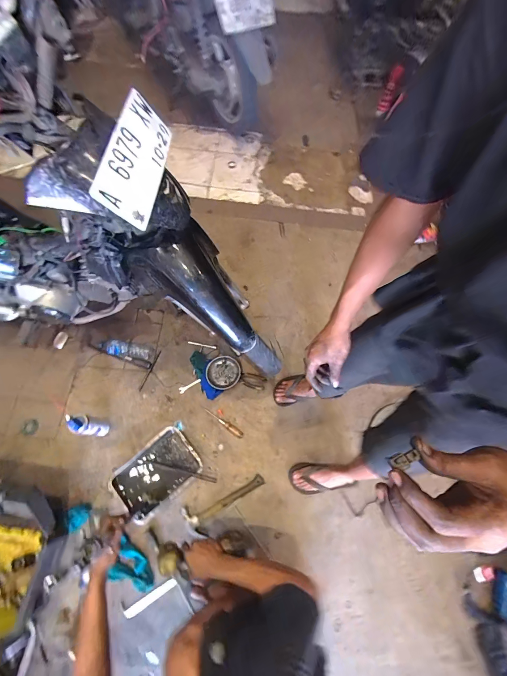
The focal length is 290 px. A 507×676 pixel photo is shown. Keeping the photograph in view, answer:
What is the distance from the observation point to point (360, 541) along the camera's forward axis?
1.08 metres

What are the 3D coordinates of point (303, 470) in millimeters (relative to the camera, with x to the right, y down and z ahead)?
(190, 506, 1093)

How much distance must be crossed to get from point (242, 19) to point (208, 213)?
31.02 inches

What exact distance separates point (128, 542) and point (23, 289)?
94.5 cm

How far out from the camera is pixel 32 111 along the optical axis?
478 millimetres

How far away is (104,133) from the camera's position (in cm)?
52.1

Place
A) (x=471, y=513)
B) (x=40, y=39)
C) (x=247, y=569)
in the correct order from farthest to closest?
(x=247, y=569) → (x=40, y=39) → (x=471, y=513)

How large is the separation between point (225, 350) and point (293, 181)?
1157 mm

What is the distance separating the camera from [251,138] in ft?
6.16

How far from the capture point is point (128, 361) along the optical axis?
49.79 inches

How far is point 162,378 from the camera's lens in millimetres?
1234

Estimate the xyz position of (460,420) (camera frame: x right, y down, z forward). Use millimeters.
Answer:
(381, 152, 527)

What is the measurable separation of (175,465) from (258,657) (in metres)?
0.61

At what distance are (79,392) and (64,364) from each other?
0.20 metres

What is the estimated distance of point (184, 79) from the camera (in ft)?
5.37

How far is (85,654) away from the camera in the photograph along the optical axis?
65.5cm

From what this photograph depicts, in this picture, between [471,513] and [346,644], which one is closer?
[471,513]

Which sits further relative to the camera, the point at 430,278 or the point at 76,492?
the point at 76,492

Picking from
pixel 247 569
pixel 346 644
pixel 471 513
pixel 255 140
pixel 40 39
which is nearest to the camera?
pixel 471 513

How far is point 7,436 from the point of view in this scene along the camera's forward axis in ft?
3.91

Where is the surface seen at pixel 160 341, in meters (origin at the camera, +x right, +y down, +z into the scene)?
(-0.423, 0.015, 1.305)

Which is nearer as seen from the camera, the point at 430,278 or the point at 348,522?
the point at 430,278

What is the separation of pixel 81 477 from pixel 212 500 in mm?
529
